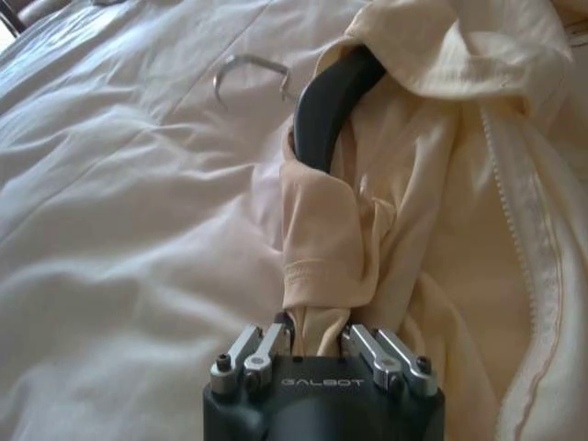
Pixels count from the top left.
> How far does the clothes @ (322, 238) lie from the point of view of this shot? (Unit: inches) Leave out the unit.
7.5
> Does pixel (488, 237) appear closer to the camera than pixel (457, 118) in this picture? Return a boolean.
true
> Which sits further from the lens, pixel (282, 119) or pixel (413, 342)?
pixel (282, 119)
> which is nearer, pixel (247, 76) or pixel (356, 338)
pixel (356, 338)
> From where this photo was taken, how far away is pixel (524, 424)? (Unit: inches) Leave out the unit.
5.5
